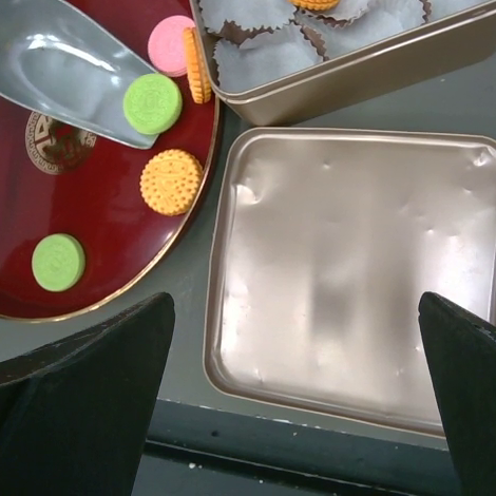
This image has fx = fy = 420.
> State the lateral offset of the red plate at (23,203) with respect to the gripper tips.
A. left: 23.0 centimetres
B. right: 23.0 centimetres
A
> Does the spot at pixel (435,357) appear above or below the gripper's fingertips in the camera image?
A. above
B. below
B
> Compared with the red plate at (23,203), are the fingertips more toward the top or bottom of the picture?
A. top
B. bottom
B
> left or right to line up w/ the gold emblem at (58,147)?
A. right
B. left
B
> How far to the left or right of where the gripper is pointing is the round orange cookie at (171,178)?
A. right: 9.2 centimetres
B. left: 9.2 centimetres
B
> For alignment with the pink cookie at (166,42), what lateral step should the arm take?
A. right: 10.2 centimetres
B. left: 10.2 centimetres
B
